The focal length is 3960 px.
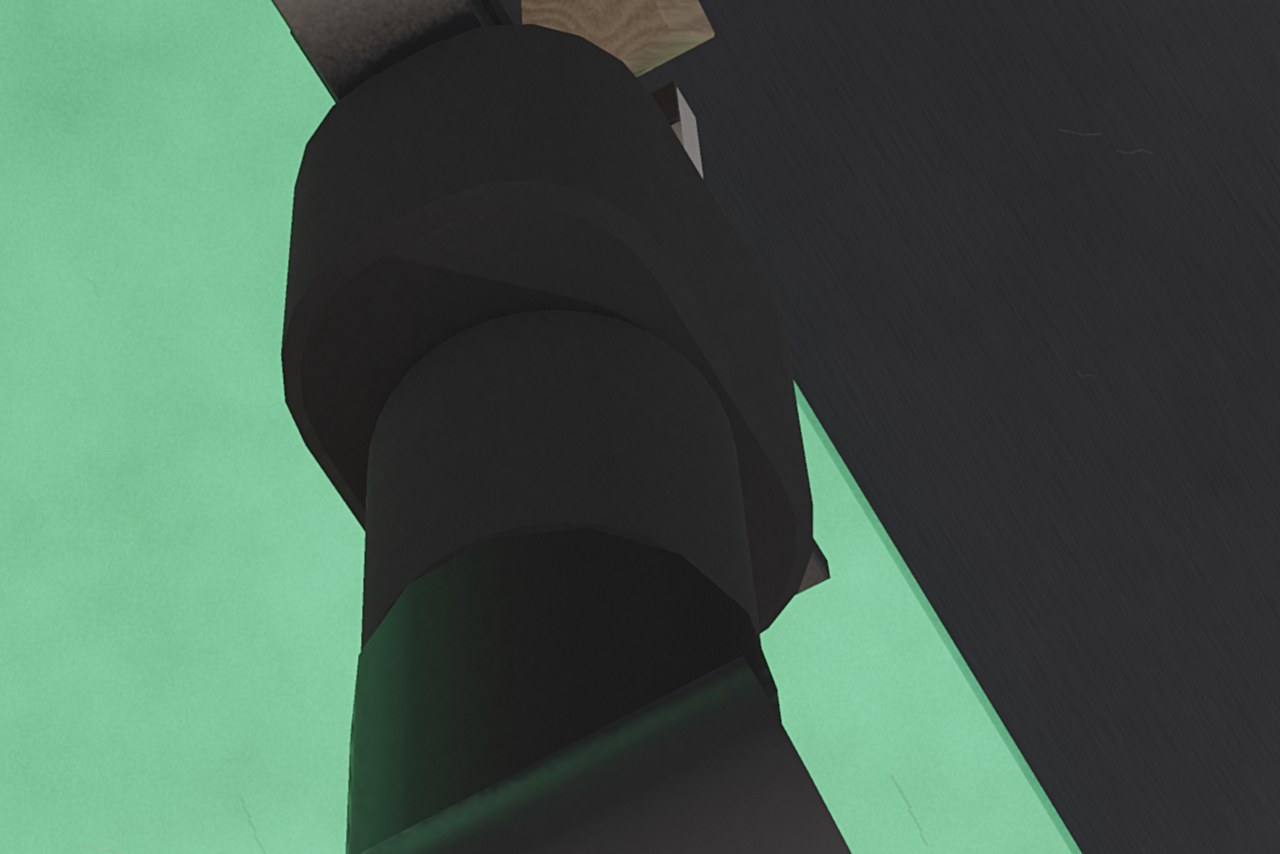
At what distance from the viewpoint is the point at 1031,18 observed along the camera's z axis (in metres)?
1.712

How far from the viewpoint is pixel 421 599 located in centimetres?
43.4

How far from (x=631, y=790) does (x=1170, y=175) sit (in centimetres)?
136.4

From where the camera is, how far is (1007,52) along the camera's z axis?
5.614ft

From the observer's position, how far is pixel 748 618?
0.441 metres

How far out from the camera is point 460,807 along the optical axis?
386 millimetres

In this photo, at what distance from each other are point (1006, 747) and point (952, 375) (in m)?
0.848

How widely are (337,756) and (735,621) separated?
0.435 metres

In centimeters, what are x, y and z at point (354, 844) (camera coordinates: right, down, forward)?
(-3.0, 4.3, 41.0)

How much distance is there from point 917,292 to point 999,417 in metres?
0.064

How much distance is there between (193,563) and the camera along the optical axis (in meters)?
0.865

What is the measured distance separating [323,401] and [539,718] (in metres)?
0.099

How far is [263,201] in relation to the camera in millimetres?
870

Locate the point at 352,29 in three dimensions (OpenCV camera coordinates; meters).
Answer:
(-0.038, -0.053, 0.526)

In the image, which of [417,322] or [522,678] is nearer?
[522,678]

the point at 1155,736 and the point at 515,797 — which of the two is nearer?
the point at 515,797

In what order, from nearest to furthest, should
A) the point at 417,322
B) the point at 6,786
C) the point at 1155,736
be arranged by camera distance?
the point at 417,322 < the point at 6,786 < the point at 1155,736

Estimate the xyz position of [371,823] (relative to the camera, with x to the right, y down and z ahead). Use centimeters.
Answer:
(-2.8, 4.1, 40.8)

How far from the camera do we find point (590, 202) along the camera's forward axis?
0.482 meters

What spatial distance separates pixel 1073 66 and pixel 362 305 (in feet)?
4.109

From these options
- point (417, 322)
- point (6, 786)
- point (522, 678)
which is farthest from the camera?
point (6, 786)

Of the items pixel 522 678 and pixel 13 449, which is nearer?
pixel 522 678

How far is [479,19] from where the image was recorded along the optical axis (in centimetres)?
52.6
